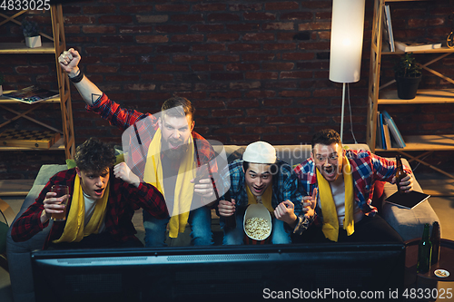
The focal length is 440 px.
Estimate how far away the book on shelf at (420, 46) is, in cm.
324.0
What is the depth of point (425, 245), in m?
1.91
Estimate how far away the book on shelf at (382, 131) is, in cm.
345.3
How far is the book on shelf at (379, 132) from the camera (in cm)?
349.2
